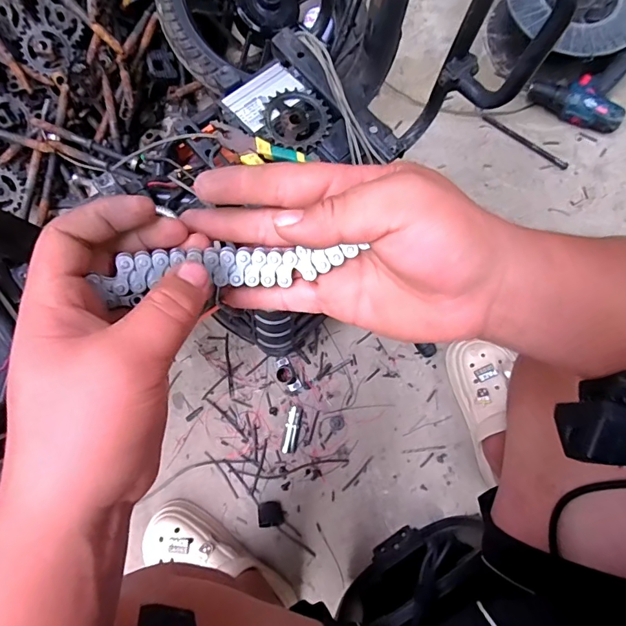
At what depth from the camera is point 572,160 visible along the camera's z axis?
35.56 inches

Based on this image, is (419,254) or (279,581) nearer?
(419,254)

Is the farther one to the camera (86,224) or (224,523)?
(224,523)

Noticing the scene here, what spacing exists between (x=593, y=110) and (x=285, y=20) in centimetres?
64.5

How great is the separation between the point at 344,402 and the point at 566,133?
73.7 centimetres

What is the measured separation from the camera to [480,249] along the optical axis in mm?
190

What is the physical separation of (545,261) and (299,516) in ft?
2.199

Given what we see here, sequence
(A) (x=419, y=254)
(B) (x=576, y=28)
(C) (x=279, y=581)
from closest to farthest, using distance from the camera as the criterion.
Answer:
(A) (x=419, y=254) < (C) (x=279, y=581) < (B) (x=576, y=28)

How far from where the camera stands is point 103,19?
0.822 m

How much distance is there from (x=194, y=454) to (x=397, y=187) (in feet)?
2.323

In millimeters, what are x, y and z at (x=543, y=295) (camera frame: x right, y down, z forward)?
(111, -8, 207)

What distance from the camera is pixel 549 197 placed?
0.890 metres

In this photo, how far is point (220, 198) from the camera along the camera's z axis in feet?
0.722

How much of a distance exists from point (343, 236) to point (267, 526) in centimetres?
66.1

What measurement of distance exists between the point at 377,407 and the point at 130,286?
2.061 feet

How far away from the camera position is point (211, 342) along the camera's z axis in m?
0.810

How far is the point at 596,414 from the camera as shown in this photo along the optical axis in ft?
0.706

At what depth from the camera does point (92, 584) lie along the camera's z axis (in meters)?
0.184

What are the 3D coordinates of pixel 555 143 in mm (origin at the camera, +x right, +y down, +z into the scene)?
(511, -358, 910)

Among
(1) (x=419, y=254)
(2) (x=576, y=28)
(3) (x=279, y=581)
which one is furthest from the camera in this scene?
(2) (x=576, y=28)

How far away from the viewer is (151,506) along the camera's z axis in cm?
76.3

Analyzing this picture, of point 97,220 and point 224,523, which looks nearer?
point 97,220

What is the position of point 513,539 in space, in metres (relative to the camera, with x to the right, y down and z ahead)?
(0.175, 0.197, 0.376)
